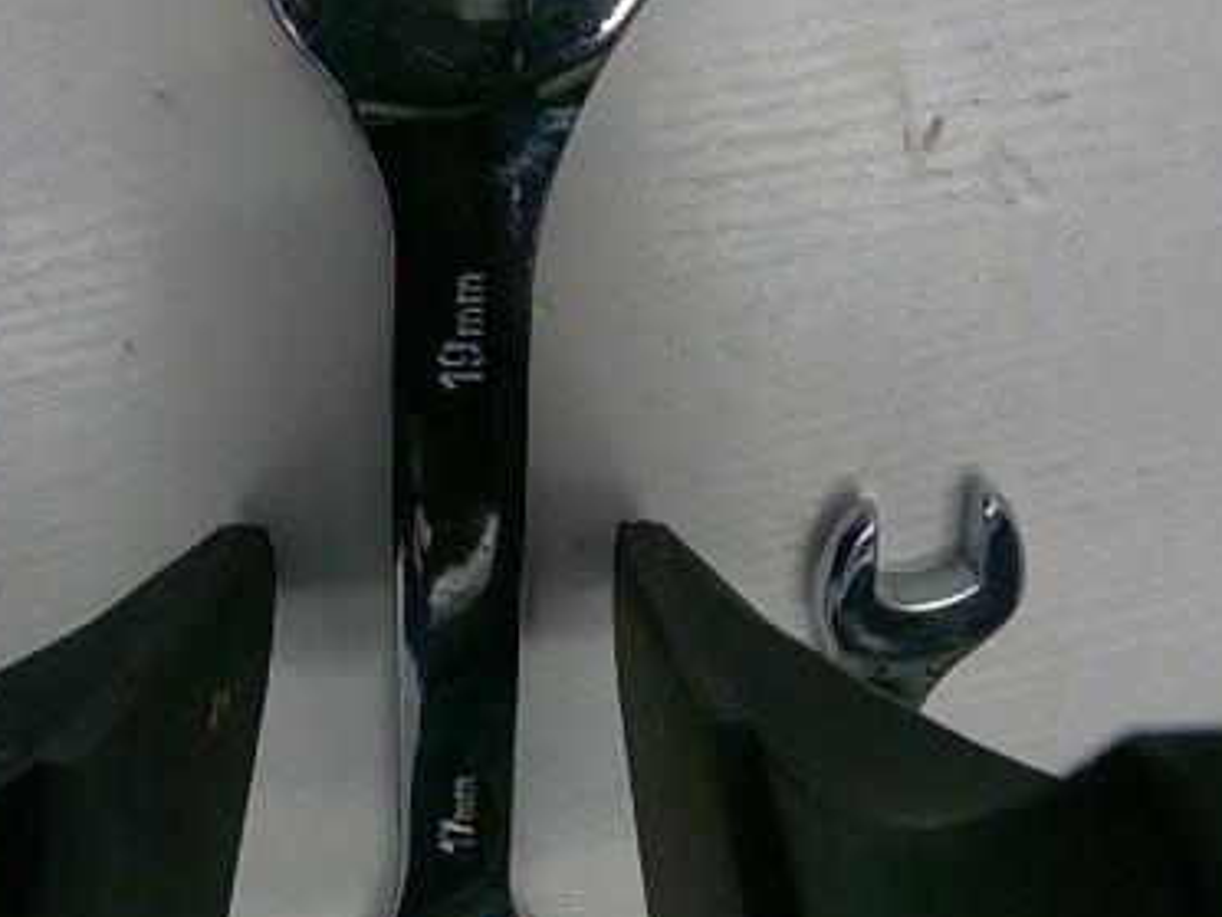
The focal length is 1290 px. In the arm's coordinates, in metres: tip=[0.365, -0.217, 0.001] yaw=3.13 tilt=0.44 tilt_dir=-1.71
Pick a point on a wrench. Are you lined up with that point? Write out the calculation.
Wrench: at (461, 67)
Where the gripper would land: (438, 546)
Gap right in the picture ≈ 0.004 m
Gap up in the picture ≈ 0.055 m
Picture right, in the arm's axes = (cos(yaw), sin(yaw)) = (cos(3.13), sin(3.13)) = (-1.000, 0.012)
Picture up, in the arm's axes = (-sin(yaw), cos(yaw)) = (-0.012, -1.000)
Move = gap right · picture right + gap up · picture up = 0.004 · (-1.000, 0.012) + 0.055 · (-0.012, -1.000) = (-0.005, -0.055) m
New position = tip + move = (0.365, -0.217) + (-0.005, -0.055) = (0.360, -0.272) m
Length of the move = √((-0.005)² + (-0.055)²) = 0.055 m
Lined up (within 0.02 m)? 0.055 ≥ 0.02, so no
